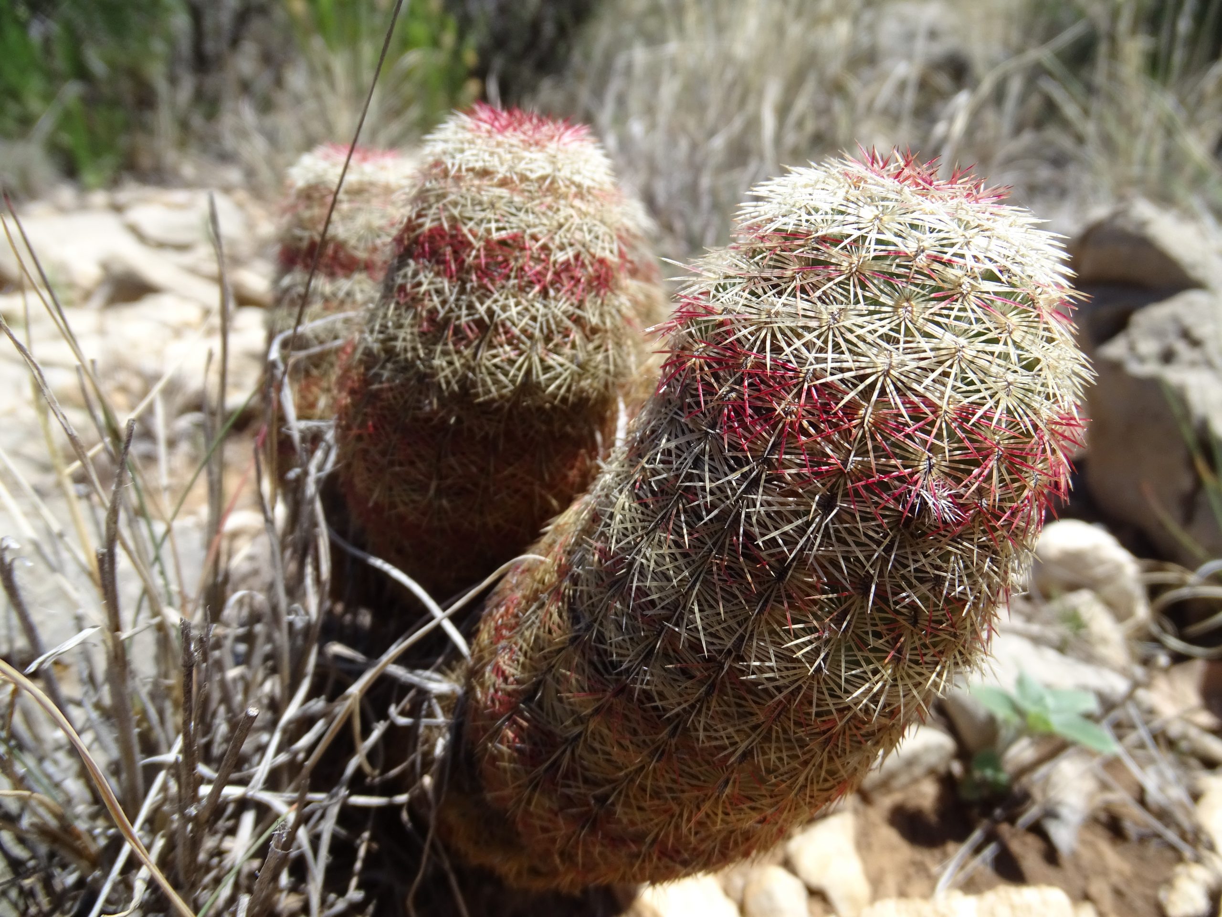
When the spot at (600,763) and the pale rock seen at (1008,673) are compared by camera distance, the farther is the pale rock seen at (1008,673).
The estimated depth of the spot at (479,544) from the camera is 29.3 cm.
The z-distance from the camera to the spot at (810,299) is 20.6 cm.
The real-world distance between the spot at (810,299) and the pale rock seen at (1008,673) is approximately 21.8 cm.
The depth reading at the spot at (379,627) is 32.6 cm.
